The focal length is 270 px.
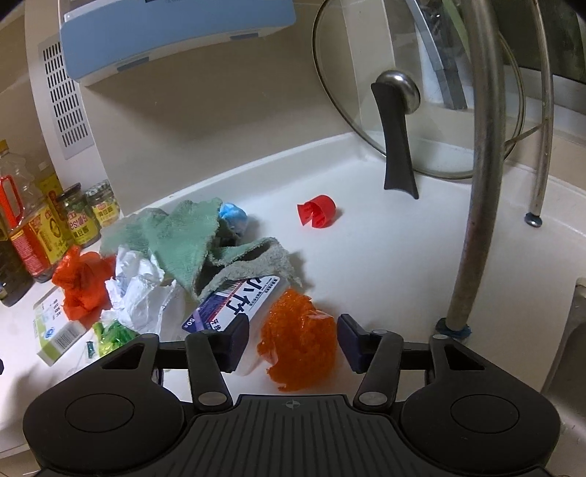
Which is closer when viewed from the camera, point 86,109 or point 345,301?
point 345,301

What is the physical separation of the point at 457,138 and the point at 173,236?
16.74 inches

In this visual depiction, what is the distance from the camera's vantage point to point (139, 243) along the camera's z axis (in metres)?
0.255

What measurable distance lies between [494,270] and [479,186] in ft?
0.522

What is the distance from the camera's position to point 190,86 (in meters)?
0.318

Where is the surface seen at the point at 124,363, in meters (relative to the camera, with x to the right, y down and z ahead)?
(-0.053, 0.035, 0.070)

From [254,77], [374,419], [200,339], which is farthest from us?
[254,77]

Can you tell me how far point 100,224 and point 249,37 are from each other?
451 mm

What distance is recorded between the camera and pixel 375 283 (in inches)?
9.38

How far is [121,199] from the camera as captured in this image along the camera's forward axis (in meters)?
0.336

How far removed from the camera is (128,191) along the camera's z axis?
337mm

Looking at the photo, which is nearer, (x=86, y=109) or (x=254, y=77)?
(x=86, y=109)

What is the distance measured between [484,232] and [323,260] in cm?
17.8

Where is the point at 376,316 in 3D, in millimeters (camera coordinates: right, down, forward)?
(68, 50, 207)

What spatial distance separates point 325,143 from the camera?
1.543 ft

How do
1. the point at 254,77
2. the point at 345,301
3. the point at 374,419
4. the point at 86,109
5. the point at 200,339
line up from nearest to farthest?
the point at 374,419
the point at 200,339
the point at 345,301
the point at 86,109
the point at 254,77

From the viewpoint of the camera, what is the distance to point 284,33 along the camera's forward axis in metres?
0.343

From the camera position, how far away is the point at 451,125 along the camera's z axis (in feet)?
1.139

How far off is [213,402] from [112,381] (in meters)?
0.029

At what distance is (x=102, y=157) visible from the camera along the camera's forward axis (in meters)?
0.295

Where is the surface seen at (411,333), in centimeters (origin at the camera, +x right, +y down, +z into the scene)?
(9.0, 6.0, 18.6)

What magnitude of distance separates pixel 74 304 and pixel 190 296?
172 millimetres

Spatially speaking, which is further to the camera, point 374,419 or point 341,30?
point 341,30
